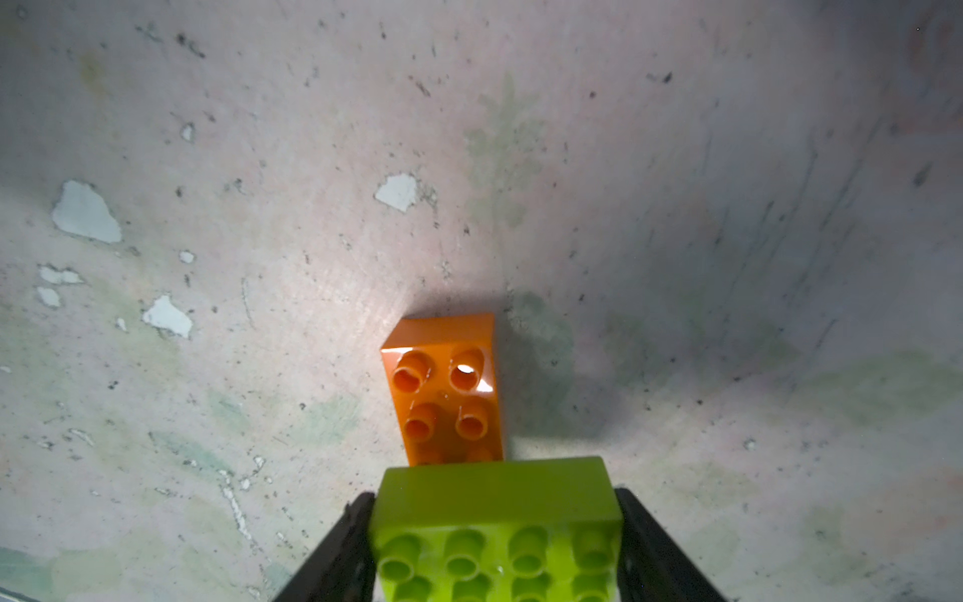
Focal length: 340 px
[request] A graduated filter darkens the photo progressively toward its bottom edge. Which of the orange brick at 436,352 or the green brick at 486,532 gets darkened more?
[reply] The green brick
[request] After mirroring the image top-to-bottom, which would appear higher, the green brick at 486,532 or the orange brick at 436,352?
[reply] The green brick
